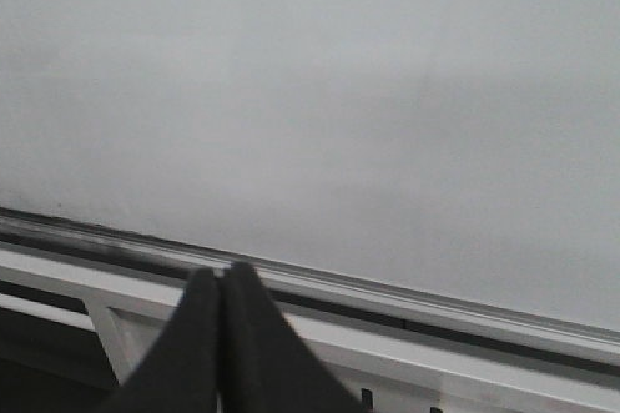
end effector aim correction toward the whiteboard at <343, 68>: Right: 1.8 inches and up: 0.6 inches.
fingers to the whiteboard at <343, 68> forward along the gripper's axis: 5.2 inches.
